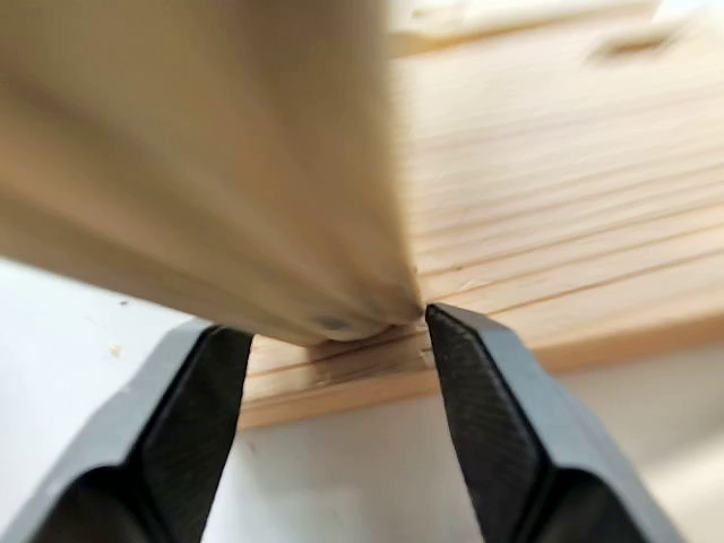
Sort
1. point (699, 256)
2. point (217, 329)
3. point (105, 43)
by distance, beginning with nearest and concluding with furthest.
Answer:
point (105, 43) → point (217, 329) → point (699, 256)

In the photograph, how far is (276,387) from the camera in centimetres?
10.4

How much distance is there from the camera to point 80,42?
0.101 ft

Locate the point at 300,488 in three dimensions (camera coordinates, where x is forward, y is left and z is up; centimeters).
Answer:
(10.2, 1.6, -5.8)

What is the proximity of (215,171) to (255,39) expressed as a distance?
0.63 inches

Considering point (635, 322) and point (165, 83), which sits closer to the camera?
point (165, 83)

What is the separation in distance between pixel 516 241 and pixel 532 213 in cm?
1.3

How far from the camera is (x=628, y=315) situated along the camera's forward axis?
95 mm

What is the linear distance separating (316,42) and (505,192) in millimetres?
102

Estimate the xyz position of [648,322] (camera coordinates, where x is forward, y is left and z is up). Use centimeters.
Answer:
(9.4, -8.1, -0.9)

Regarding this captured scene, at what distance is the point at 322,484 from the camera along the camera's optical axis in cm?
10.1

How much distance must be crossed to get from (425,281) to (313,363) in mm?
44

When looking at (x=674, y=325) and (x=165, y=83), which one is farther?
(x=674, y=325)

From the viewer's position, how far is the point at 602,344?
0.10m

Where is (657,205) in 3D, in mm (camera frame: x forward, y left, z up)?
(111, -99, 28)

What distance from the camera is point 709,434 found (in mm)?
97

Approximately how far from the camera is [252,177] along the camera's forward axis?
0.158ft

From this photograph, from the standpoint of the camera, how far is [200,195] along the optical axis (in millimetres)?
47

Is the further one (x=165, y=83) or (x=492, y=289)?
(x=492, y=289)

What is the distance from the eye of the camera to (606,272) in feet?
0.33

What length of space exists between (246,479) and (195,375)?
60mm

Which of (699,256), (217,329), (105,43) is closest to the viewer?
(105,43)

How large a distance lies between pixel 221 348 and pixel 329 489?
0.184ft
